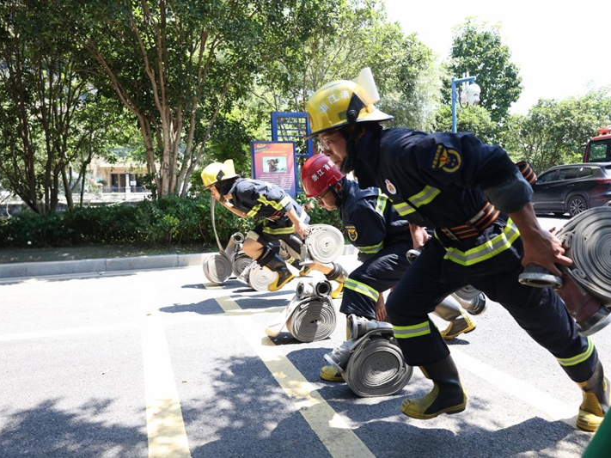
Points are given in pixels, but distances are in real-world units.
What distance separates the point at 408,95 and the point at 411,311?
923 inches

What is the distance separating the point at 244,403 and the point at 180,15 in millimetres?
8323

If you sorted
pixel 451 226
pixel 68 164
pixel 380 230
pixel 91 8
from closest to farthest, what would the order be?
pixel 451 226
pixel 380 230
pixel 91 8
pixel 68 164

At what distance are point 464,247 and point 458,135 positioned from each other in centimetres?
57

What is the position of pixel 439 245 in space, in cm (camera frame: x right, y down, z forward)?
(72, 9, 285)

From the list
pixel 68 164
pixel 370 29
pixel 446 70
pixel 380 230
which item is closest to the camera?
pixel 380 230

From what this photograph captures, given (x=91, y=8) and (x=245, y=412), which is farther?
(x=91, y=8)

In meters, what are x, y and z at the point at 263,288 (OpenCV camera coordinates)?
(-0.55, 0.77, 6.99)

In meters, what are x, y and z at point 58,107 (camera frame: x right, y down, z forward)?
(-6.45, -3.17, 14.13)

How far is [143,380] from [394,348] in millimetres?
1849

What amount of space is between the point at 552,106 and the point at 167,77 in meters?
27.0

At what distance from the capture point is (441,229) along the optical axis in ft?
8.83

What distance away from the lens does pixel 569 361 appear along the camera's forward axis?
107 inches

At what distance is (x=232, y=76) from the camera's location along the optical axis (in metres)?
12.9

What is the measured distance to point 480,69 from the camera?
3603 cm

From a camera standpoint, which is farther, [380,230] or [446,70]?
[446,70]

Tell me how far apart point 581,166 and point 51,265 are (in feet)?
46.6

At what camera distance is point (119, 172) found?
60636mm

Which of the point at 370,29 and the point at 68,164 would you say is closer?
the point at 68,164

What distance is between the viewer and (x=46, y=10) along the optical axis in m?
9.59

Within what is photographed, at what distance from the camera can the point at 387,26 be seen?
1868 cm

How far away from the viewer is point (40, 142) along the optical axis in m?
15.3

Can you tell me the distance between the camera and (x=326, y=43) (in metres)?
17.1
